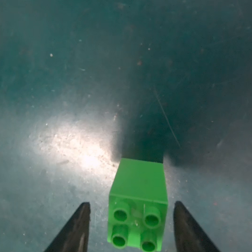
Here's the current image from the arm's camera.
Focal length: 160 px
Projected onto the approach axis, the distance from the fingertips to the green brick near (138, 178) comes to 0.9 centimeters.
The horizontal offset in the image from the tool tip to the green brick near (138, 178) is 0.6 centimeters to the right.
